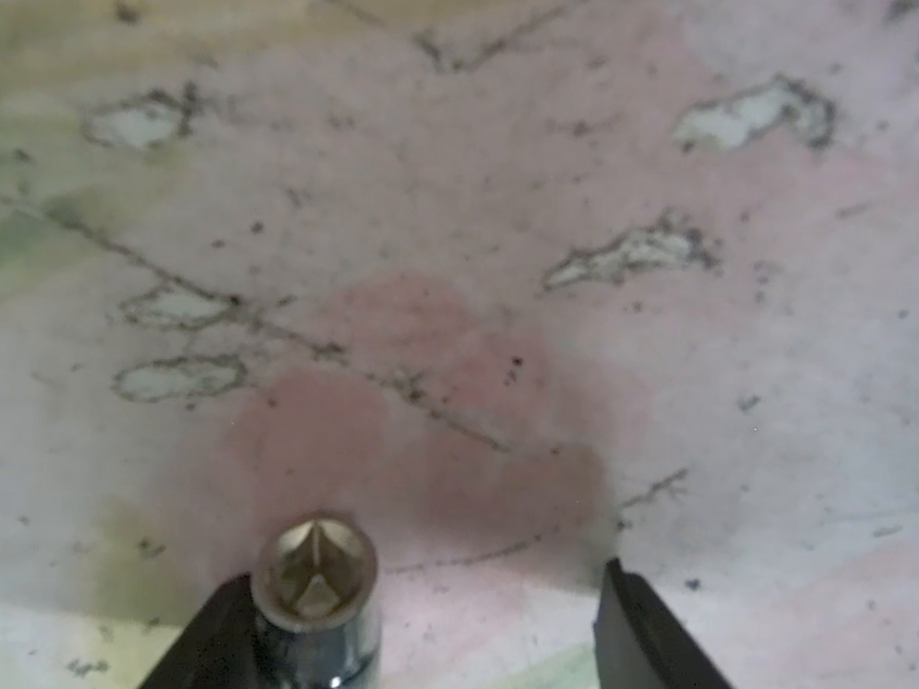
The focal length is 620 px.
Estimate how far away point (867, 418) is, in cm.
9.1
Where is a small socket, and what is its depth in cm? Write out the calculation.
Location: (317, 629)
Edge pixels: (254, 644), (379, 639)
Size in the image = √((379 − 254)² + (644 − 639)²) = 125 px
Real size ≈ 1.7 cm
Depth = focal length × real size ÷ size in the image = 620 × 1.7 ÷ 125 = 8.4 cm
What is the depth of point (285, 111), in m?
0.064
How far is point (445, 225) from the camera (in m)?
0.071
